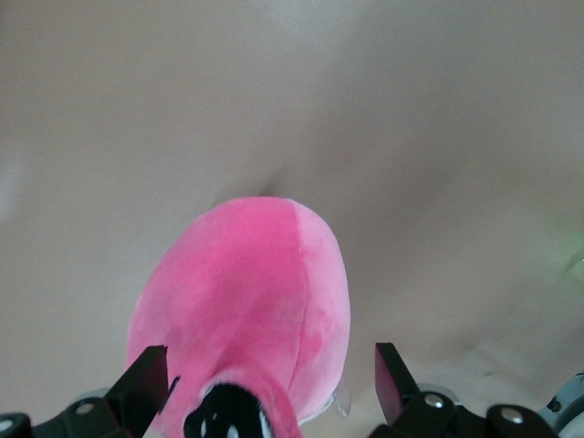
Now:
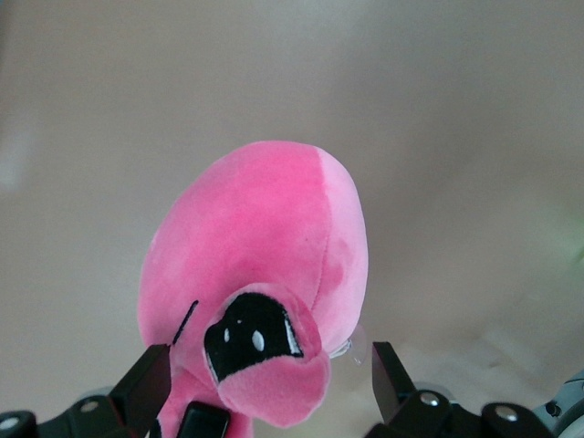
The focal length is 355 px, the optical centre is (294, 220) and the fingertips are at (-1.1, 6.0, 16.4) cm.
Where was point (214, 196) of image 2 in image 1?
[194, 267]
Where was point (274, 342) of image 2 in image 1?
[248, 437]
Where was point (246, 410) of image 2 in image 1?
out of view
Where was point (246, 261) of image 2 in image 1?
[225, 339]
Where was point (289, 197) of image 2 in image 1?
[266, 269]
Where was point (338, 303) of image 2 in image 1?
[317, 369]
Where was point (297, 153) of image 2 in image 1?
[275, 216]
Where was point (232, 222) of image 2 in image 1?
[210, 297]
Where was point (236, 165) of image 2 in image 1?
[215, 231]
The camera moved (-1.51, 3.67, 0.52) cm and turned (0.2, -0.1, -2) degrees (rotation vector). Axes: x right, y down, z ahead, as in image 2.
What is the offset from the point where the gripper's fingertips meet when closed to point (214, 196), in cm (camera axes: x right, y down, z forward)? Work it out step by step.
Same point in image 1: (194, 267)
Lens distortion: small
Corrected for the turn = (194, 267) rotated by (-0.2, 0.1, 2) degrees = (193, 265)
Parallax in y = 265 - 196 = 69 px
Pixels from centre = 265 - 220 = 45 px
Depth = (focal length * move down - pixels from centre * move ahead) / parallax = (355 * 3.67 - 45 * 0.52) / 69 = (1302.85 - 23.4) / 69 = 1279.45 / 69 = 18.5 cm
Right of the camera = (x - centre x) * depth / focal length = (214 - 294) * 18.5 / 355 = -4.2 cm
Down from the camera = (y - centre y) * depth / focal length = (196 - 220) * 18.5 / 355 = -1.3 cm
From the fingertips = (right, down, depth) - fingertips = (-4.2, -1.3, 18.5) - (-1.1, 6.0, 16.4) = (-3.1, -7.3, 2.1) cm
Between the fingers? no
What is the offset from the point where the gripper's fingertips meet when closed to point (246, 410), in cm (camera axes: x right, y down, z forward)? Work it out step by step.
Same point in image 1: out of view, so can't triangulate
Depth ≈ 14.4 cm
Right of the camera = (x - centre x) * depth / focal length = (246 - 294) * 14.4 / 355 = -1.9 cm
Down from the camera = (y - centre y) * depth / focal length = (410 - 220) * 14.4 / 355 = 7.7 cm
From the fingertips = (right, down, depth) - fingertips = (-1.9, 7.7, 14.4) - (-1.1, 6.0, 16.4) = (-0.8, 1.7, -2.0) cm
Between the fingers? maybe
